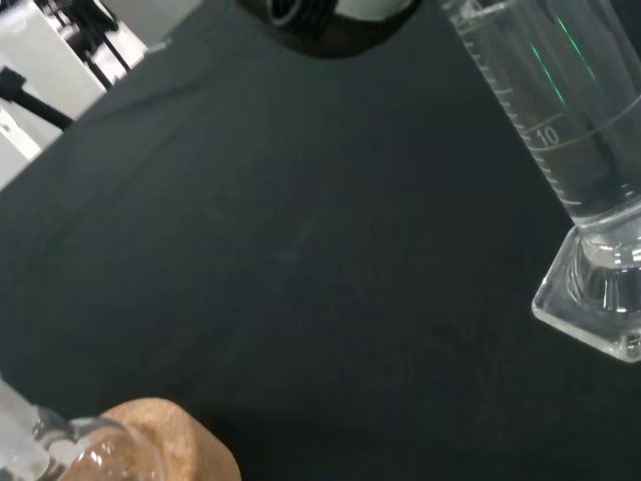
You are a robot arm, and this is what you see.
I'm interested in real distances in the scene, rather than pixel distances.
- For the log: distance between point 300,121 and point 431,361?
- 25.1 centimeters
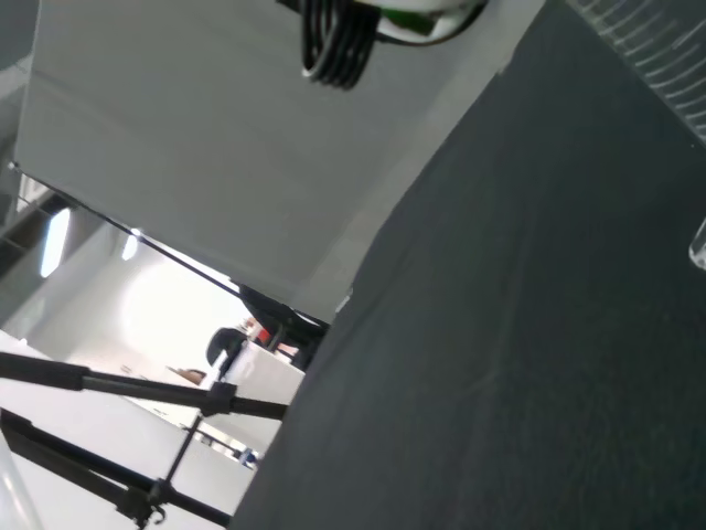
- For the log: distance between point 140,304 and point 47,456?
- 667.1 centimeters
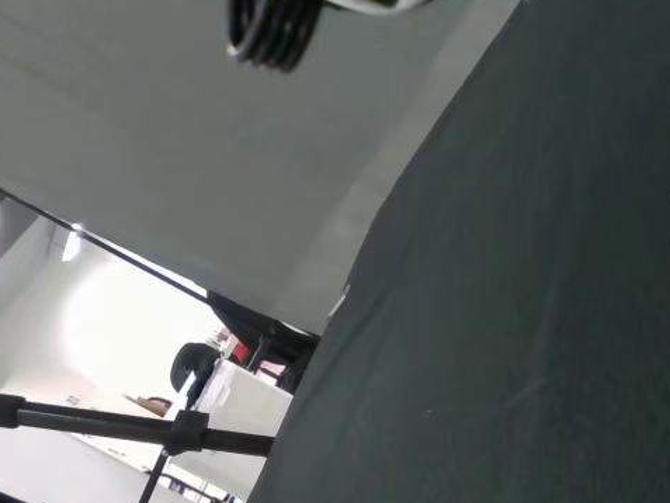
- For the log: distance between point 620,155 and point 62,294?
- 754.2 centimeters
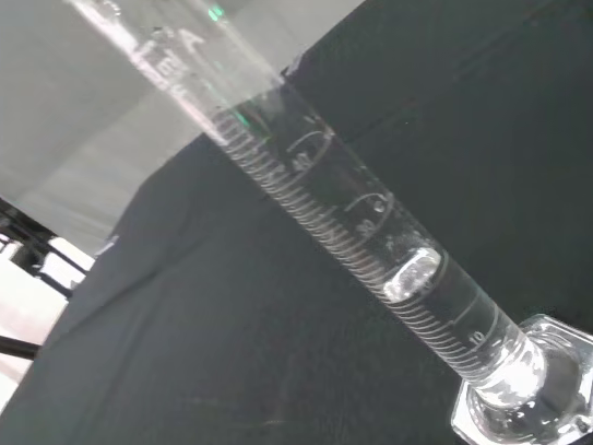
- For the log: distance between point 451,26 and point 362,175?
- 40.3 centimeters
